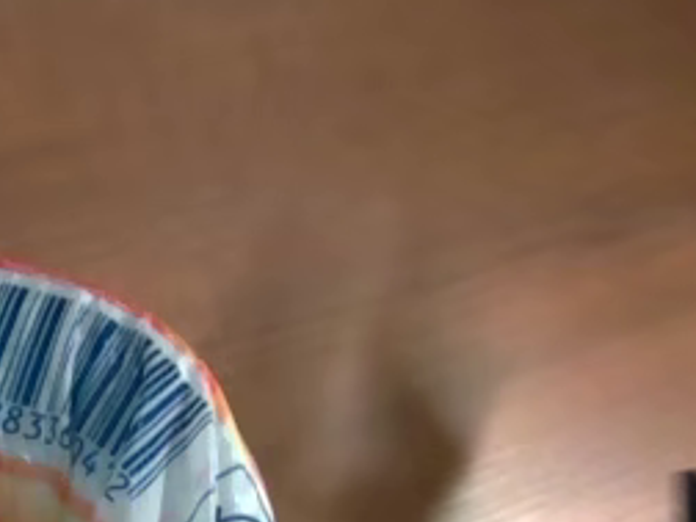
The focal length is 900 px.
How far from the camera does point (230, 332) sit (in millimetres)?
533

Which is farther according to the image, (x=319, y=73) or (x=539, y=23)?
(x=539, y=23)

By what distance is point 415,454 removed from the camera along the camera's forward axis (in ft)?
1.91

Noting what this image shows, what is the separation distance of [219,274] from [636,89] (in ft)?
1.28

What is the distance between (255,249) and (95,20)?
17.1cm

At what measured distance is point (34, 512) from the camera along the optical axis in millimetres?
74

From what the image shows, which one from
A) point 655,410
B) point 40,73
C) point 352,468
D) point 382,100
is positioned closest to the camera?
point 40,73

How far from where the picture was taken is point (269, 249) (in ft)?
1.83

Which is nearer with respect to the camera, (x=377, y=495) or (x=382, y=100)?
(x=377, y=495)

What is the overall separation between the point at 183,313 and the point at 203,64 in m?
0.16

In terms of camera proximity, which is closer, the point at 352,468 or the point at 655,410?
the point at 352,468

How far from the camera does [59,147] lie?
1.635 ft

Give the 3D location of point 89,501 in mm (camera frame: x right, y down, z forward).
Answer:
(-22, 20, 73)

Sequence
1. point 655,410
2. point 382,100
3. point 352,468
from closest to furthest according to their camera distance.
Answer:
point 352,468, point 382,100, point 655,410

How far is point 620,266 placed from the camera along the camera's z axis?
2.306 feet

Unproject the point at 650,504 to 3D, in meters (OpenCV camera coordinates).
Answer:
(0.200, 0.165, 0.672)

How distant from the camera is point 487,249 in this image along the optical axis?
644mm

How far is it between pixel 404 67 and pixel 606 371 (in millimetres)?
253

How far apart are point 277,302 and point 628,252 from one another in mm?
290

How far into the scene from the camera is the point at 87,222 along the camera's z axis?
0.50 m

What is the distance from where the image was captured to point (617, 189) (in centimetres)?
71.7

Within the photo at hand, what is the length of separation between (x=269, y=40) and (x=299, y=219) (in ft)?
0.40

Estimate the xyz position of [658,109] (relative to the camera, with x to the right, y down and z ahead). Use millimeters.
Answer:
(234, -119, 759)
